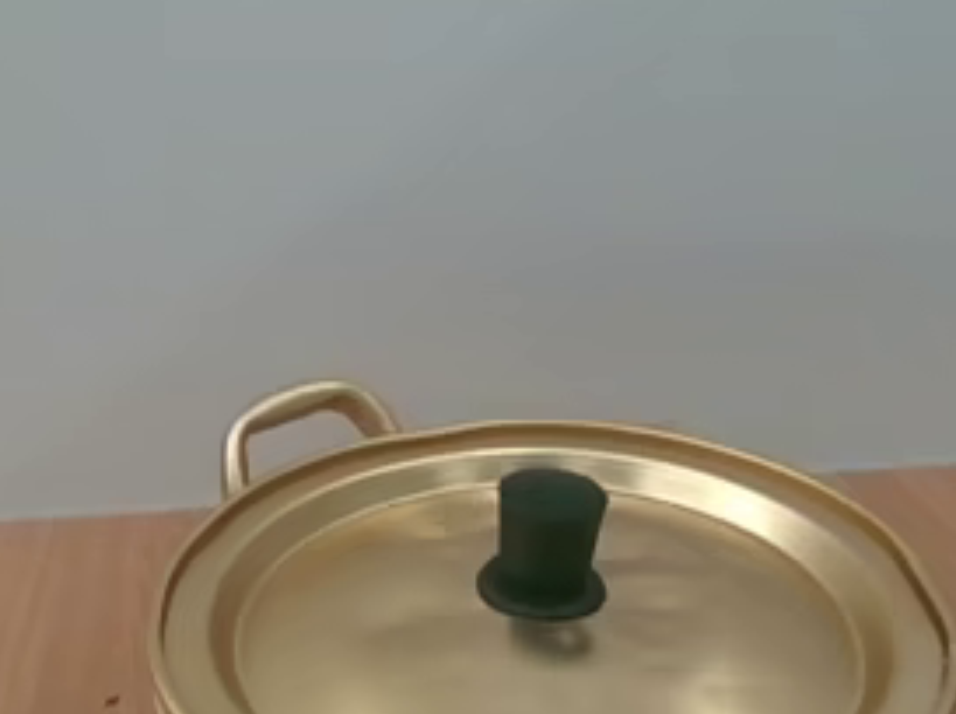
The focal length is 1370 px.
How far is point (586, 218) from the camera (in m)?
0.46
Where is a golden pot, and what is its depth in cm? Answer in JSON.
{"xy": [611, 684], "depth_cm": 26.6}
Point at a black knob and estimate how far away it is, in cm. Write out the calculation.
Pixel: (541, 575)
Endpoints: (540, 618), (545, 471)
Size in pixels = sqrt((545 - 540)^2 + (618 - 471)^2) = 147 px
Physical size: about 3.0 cm
Depth = focal length * physical size / size in pixels = 1370 * 3.0 / 147 = 28.0 cm
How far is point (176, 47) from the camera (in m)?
0.41
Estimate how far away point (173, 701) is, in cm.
26.4
